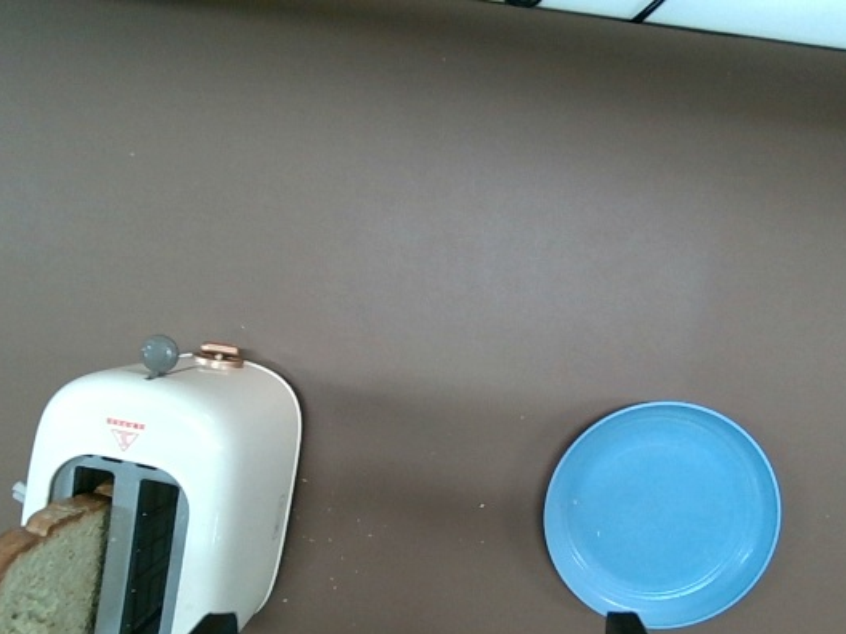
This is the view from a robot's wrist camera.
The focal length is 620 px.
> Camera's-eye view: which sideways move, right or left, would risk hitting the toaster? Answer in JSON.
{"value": "left"}
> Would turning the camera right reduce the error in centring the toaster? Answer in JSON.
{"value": "no"}
